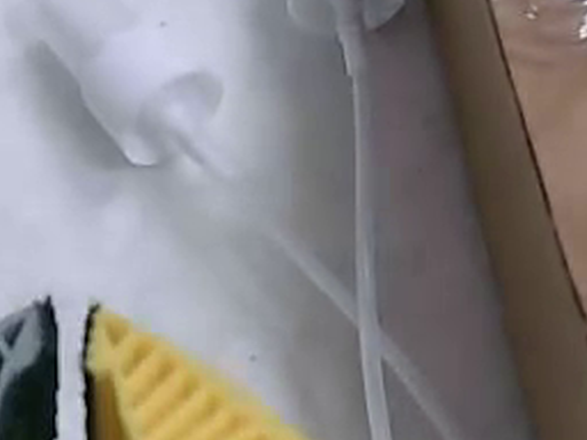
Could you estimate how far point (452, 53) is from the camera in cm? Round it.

19

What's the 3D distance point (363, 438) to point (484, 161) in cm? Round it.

5

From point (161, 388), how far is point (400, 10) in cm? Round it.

12

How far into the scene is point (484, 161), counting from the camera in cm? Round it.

18

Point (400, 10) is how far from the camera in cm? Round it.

22

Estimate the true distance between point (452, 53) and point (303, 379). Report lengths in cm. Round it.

6

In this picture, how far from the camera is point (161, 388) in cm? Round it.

12

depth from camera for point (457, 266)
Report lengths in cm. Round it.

19

